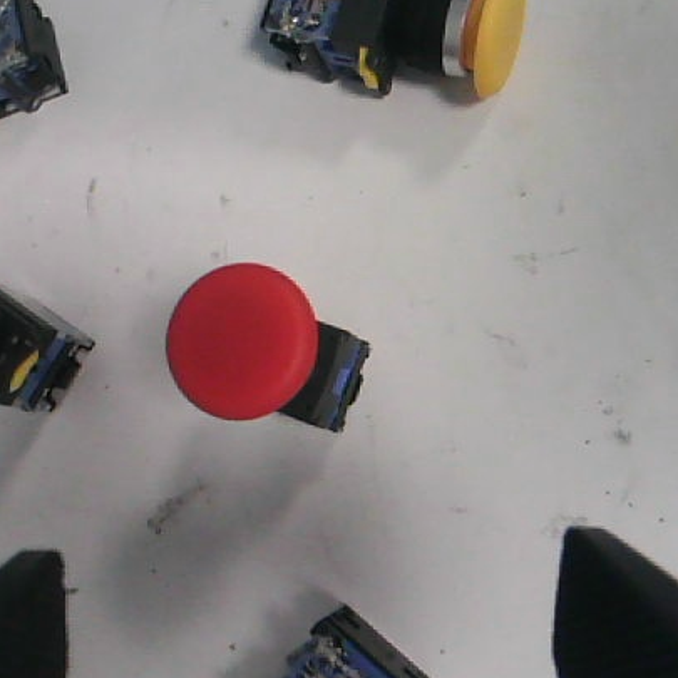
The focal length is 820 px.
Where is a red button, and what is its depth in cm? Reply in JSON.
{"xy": [241, 342], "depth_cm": 19.2}
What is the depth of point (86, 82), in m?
0.302
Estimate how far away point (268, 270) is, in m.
0.197
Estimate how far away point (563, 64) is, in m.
0.260
